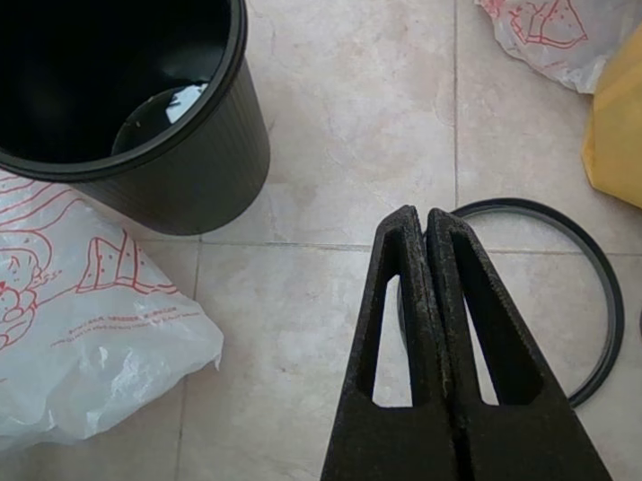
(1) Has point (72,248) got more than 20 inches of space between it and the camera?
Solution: yes
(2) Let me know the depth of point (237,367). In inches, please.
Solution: I'd say 25.8 inches.
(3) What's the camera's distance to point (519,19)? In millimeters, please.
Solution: Approximately 654 millimeters.
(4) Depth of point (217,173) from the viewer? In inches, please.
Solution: Depth: 21.6 inches.
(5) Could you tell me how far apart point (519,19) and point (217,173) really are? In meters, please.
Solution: 0.395 meters or so.
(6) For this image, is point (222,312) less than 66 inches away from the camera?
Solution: yes
